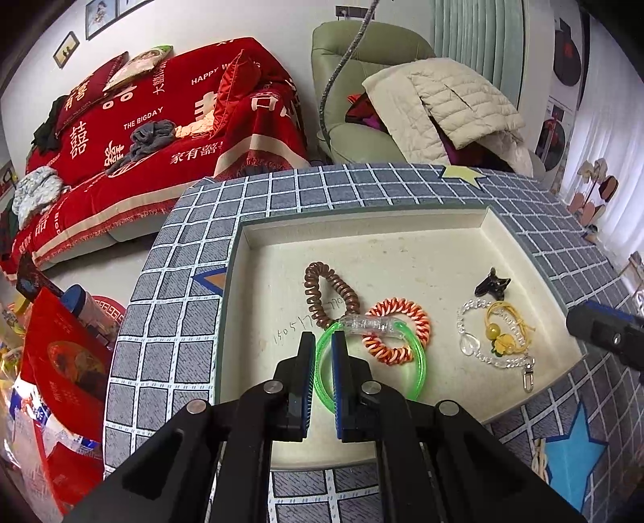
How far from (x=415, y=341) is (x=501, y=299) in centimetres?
11.3

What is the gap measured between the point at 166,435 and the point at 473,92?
2.731ft

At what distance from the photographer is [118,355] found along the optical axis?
0.164 metres

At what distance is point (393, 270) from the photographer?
0.736 ft

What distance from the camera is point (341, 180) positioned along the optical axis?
34.4 cm

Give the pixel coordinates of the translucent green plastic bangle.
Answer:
(420,364)

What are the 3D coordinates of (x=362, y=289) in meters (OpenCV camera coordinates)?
(0.032, 0.012, 0.212)

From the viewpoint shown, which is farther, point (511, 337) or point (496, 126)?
point (496, 126)

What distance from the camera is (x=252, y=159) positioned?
0.730 m

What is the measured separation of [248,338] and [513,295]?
0.254 m

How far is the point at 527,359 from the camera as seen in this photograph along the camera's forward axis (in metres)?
0.152

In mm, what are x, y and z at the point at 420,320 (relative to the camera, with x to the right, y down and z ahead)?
(73, 34, 178)

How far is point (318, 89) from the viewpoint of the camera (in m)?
0.899

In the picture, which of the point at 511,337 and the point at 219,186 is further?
the point at 219,186

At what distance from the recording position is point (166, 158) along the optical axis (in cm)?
77.1

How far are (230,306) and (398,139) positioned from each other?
2.009ft

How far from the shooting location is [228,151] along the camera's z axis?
70.8 centimetres

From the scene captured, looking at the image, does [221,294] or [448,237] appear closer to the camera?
[221,294]
